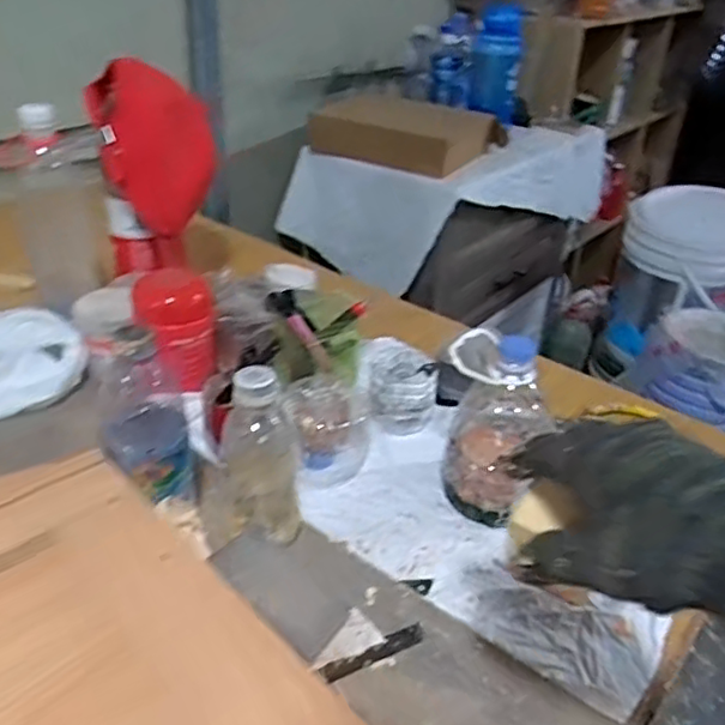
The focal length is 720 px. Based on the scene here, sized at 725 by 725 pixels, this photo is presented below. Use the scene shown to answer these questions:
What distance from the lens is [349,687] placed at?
0.509 m

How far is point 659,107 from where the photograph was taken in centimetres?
242.7

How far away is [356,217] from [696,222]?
781 millimetres

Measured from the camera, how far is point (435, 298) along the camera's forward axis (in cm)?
148.0

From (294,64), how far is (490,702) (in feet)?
4.777

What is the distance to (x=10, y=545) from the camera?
383 millimetres

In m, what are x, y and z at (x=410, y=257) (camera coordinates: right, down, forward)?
(0.093, -0.204, 1.399)

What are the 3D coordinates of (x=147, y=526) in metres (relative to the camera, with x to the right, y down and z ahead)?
(-0.119, 0.091, 0.399)

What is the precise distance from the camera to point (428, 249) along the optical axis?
137.9 cm

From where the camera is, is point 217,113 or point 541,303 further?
point 541,303

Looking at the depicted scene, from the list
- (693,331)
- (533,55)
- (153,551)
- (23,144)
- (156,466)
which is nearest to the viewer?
(153,551)

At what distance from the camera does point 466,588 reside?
60.0 centimetres

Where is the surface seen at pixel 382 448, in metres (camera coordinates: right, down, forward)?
(0.021, 0.090, 0.755)

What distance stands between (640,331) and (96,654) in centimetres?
162.8

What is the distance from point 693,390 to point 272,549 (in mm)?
1210

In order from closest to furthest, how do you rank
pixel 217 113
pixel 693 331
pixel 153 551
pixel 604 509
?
pixel 604 509
pixel 153 551
pixel 217 113
pixel 693 331

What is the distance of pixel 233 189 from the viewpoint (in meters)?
1.611

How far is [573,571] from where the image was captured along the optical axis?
339 mm

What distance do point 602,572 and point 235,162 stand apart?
1.432 m

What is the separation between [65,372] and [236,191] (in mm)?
935

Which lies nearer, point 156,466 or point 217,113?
point 156,466

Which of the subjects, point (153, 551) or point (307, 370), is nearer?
point (153, 551)

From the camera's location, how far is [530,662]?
0.551 m
